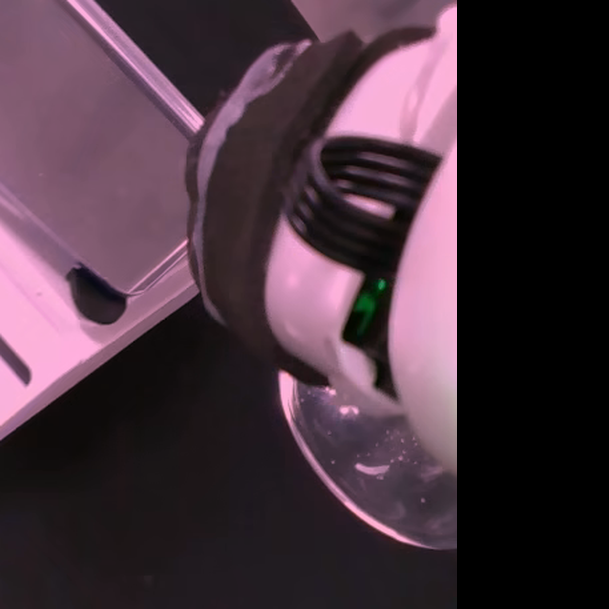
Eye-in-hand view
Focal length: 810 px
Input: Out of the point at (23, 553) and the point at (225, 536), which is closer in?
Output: the point at (23, 553)
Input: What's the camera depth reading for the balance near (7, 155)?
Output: 14.5 inches
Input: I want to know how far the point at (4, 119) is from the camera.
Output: 15.0 inches
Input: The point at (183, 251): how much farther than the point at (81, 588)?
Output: 2.8 inches
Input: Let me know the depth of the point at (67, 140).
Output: 15.8 inches
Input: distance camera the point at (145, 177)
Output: 16.6 inches
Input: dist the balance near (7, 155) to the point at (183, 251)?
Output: 3.7 inches
